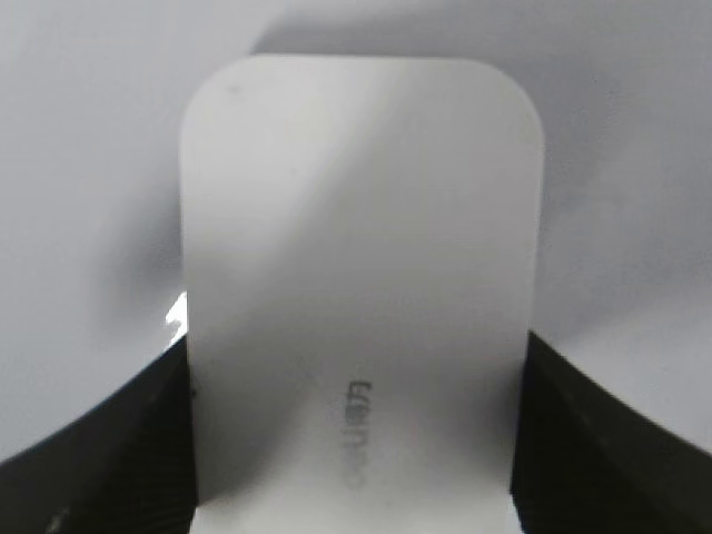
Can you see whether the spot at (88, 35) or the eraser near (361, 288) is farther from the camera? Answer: spot at (88, 35)
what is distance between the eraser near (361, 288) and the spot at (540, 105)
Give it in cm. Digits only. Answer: 6.3
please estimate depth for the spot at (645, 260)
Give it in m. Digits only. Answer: 0.134
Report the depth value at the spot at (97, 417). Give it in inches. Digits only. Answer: 3.2
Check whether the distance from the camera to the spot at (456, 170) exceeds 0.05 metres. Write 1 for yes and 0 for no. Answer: 1
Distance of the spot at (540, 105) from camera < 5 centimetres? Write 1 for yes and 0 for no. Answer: 0
